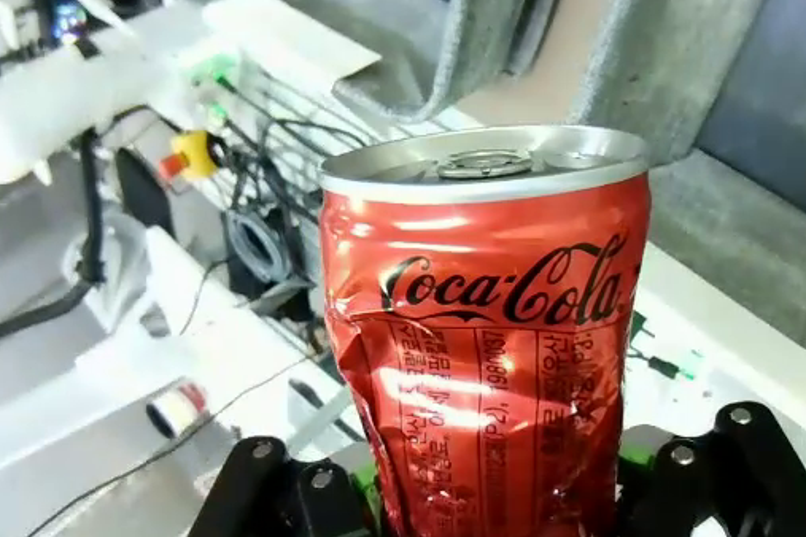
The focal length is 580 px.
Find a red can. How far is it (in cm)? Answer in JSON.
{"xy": [482, 248], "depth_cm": 8.6}
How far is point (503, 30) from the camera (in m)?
0.267
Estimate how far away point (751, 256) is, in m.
0.273
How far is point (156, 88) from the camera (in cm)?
65.2
